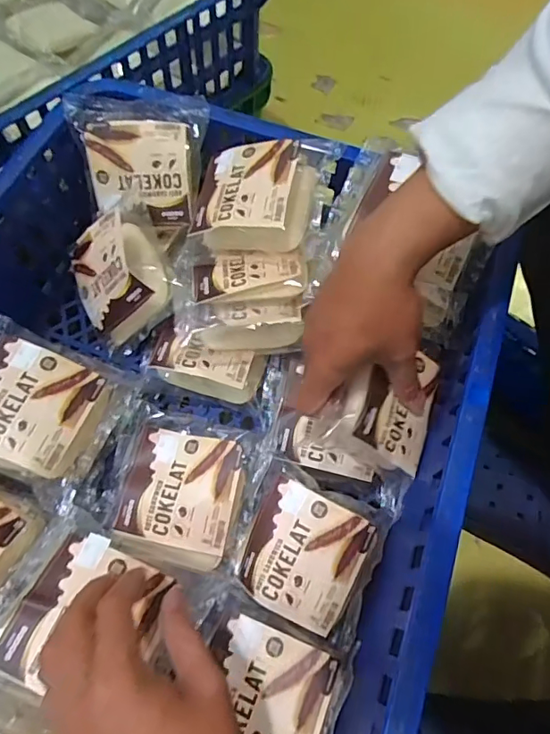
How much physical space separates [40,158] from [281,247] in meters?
0.24

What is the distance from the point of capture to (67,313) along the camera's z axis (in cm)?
51.3

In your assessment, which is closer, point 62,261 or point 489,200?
point 489,200

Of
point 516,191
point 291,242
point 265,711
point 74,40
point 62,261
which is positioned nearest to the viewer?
point 516,191

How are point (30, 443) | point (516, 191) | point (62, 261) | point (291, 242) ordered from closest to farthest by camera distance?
point (516, 191)
point (30, 443)
point (291, 242)
point (62, 261)

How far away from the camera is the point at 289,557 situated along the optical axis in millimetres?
378

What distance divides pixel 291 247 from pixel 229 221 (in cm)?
5.7

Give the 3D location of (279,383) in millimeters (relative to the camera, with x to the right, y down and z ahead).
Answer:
(4, 15, 465)

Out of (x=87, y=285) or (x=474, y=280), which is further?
(x=87, y=285)

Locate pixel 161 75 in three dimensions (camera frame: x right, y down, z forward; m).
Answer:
(-0.125, -0.321, 0.556)

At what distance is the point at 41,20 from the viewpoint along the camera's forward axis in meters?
0.61

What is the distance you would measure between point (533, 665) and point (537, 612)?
51 millimetres

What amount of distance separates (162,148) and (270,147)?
0.315 ft

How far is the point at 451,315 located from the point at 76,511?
324 millimetres

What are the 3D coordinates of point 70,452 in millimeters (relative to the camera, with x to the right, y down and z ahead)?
(-159, 66, 393)

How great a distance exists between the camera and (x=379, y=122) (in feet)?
2.73

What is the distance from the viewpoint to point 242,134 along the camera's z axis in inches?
18.03

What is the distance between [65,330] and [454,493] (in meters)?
0.39

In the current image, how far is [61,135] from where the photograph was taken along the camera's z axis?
44.7 centimetres

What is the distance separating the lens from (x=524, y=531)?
520 millimetres

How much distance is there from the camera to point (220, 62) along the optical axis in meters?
0.61

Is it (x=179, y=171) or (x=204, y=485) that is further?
(x=179, y=171)

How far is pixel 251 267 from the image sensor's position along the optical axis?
0.42 metres
